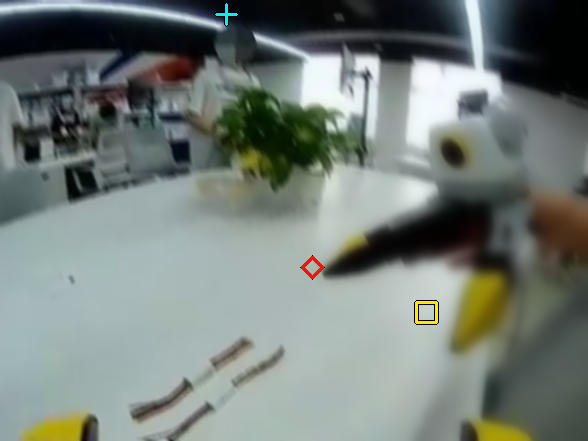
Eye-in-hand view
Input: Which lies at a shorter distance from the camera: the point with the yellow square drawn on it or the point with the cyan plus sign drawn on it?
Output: Of the point with the cyan plus sign drawn on it and the point with the yellow square drawn on it, the one nearer the lens is the point with the yellow square drawn on it.
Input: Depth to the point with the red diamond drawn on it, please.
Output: The point with the red diamond drawn on it sits 533 mm from the camera.
